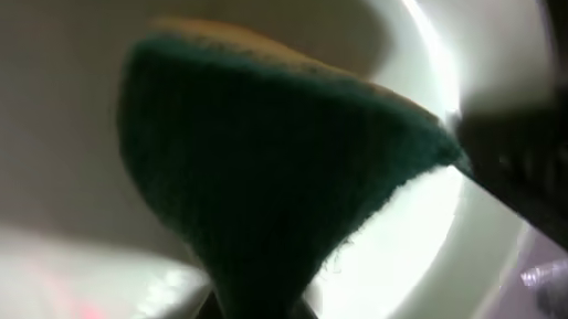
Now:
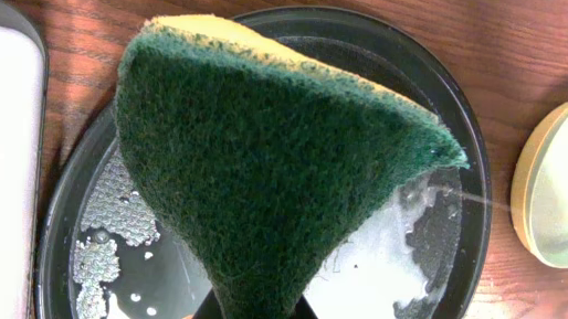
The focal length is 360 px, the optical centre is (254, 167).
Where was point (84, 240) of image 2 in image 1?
out of view
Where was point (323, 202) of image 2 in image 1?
on the gripper
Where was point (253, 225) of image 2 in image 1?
moved
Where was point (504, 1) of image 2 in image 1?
out of view
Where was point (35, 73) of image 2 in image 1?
out of view
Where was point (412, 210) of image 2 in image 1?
out of view
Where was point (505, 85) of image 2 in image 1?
out of view
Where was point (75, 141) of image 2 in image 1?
out of view
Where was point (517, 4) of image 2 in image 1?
out of view
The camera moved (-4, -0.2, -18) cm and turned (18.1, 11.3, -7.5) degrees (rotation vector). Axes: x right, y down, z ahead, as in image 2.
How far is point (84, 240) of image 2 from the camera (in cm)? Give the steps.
Same point in image 1: out of view, so can't triangulate
Depth ≈ 22.1 cm
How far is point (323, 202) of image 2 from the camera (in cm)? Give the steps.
Same point in image 1: it moves with the camera, so can't triangulate
Depth ≈ 6.5 cm
